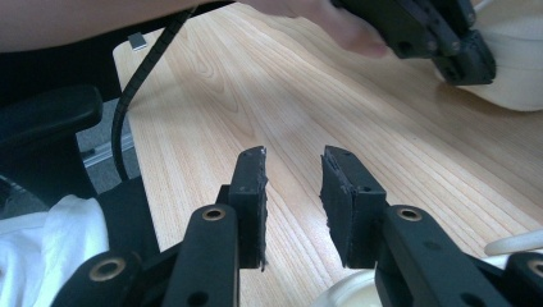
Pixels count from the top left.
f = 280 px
Going straight from the clog at (511, 70) to pixel (457, 197) covers 9.4 centimeters.
The camera sees the clog at (511, 70) at a depth of 18.6 centimeters.
Measured from the camera, pixel (86, 163) is 118.2 centimeters away.
Pixel (138, 119) is at a depth of 28.8 centimeters.
Of pixel (99, 218) and pixel (525, 246), the shallower in depth is pixel (525, 246).
Measured point to point, pixel (138, 119) and pixel (132, 91) are 2.9 centimeters apart.
The distance between the lens and pixel (457, 197) is 18.0 centimeters.
